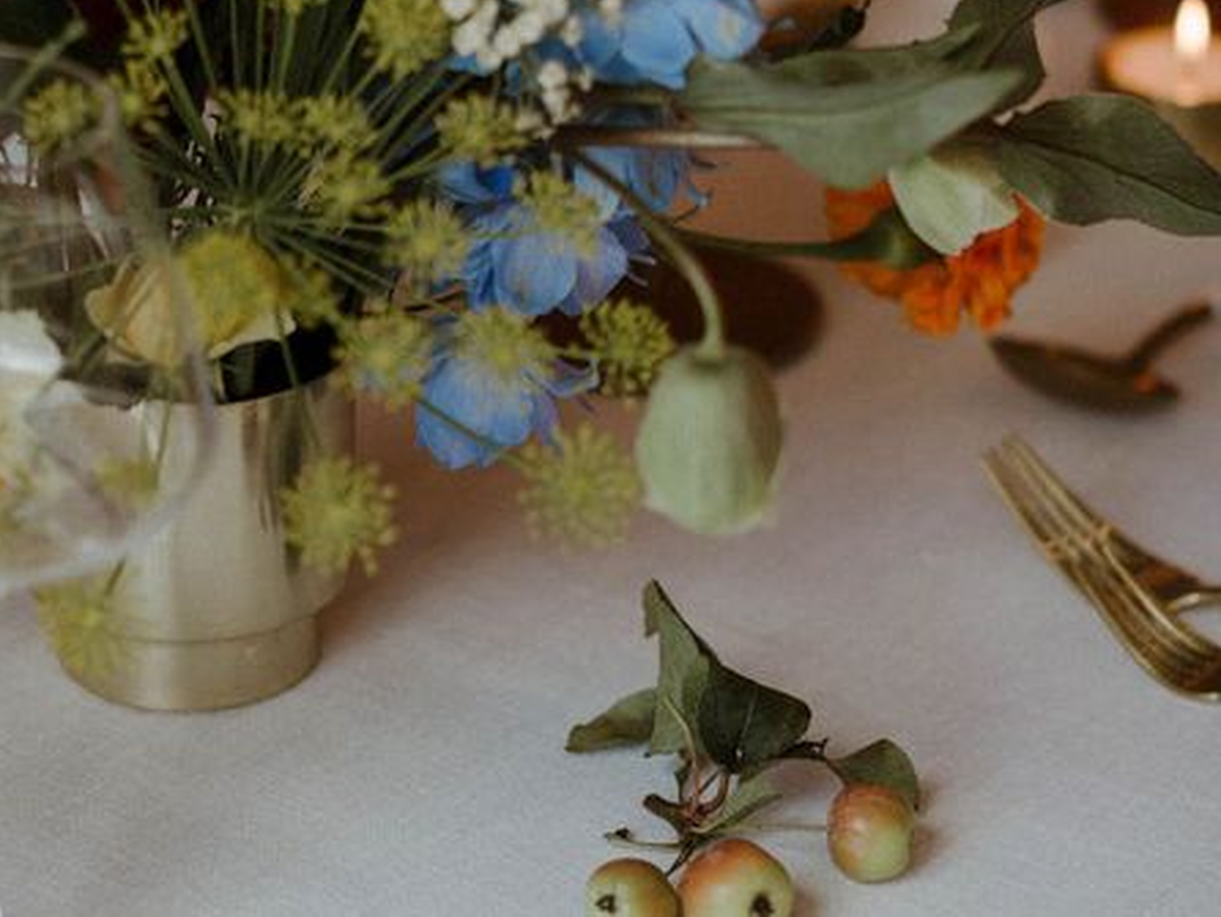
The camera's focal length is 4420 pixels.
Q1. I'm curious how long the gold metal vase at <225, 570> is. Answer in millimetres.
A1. 91 millimetres

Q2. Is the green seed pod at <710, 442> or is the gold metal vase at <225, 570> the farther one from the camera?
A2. the gold metal vase

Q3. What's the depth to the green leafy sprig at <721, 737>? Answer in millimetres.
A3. 1028 millimetres

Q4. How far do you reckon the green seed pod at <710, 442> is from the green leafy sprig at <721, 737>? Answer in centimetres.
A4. 15.4 centimetres

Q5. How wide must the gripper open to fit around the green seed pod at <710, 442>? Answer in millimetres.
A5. 38 millimetres

